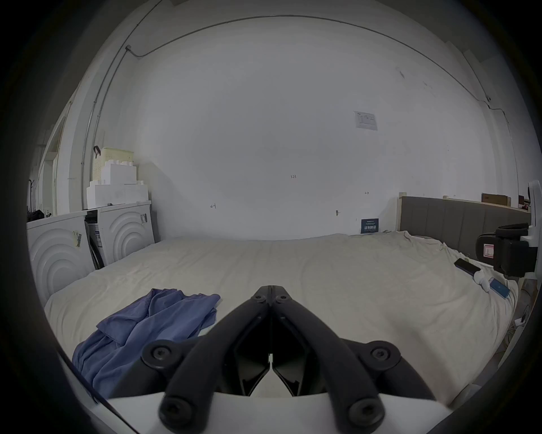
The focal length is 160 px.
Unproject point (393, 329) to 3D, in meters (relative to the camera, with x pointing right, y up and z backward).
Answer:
(0.313, -0.288, -0.264)

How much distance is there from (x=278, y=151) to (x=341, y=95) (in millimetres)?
793

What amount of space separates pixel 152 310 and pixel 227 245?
71.4 centimetres

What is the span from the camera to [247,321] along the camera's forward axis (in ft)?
0.21

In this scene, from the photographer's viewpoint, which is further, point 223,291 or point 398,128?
point 398,128

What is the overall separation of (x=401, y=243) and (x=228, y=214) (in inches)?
49.96

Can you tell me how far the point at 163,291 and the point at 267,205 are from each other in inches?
36.05

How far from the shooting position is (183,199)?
1.25 metres

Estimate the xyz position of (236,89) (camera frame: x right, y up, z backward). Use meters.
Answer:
(-0.300, 1.112, -1.075)

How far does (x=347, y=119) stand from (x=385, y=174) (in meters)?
0.56

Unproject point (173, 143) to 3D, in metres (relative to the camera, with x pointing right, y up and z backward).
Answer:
(-0.889, 0.668, -1.179)

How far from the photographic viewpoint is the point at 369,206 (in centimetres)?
116.1

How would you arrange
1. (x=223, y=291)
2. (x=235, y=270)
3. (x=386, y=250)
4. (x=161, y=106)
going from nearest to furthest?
1. (x=223, y=291)
2. (x=235, y=270)
3. (x=386, y=250)
4. (x=161, y=106)

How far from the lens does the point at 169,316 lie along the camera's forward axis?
319 mm

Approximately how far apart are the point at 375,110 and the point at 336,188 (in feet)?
2.86

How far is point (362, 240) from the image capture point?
0.96 m

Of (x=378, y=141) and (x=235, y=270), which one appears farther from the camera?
(x=378, y=141)

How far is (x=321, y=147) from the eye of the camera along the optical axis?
1.12 metres

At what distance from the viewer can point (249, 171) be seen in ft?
3.88

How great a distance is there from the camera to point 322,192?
1171 millimetres

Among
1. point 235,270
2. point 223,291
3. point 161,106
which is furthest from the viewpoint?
point 161,106

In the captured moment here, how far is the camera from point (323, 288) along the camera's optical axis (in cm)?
50.3
